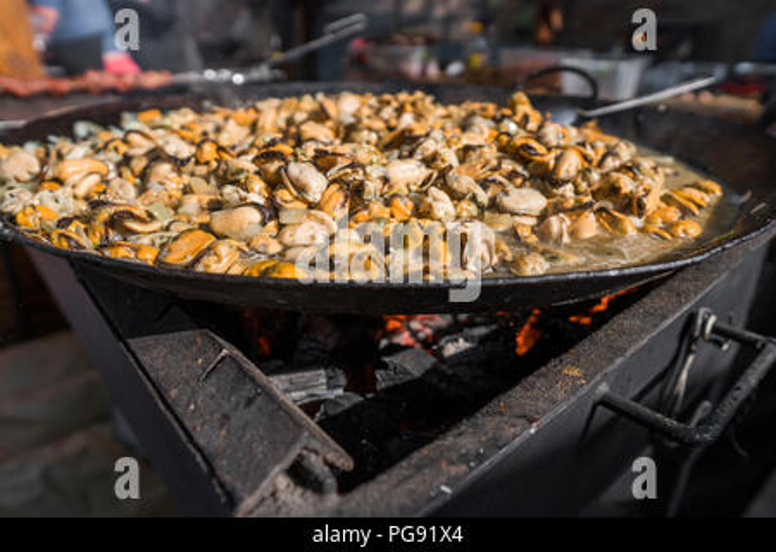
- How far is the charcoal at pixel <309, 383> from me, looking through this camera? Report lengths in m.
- Maybe 0.616 meters.
